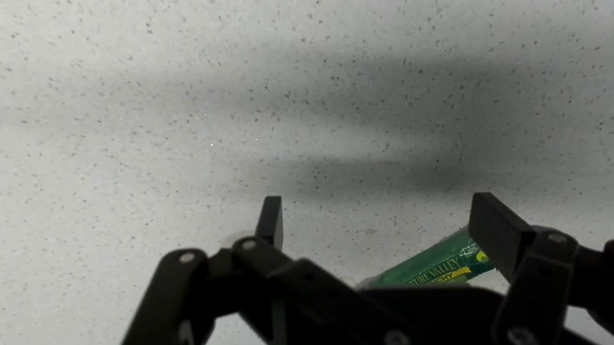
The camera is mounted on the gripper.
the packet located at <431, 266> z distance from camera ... 12.4 inches
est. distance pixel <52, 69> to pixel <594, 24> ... 14.8 inches
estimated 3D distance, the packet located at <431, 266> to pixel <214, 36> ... 10.2 inches
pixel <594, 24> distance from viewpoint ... 9.6 inches
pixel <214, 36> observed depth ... 9.2 inches
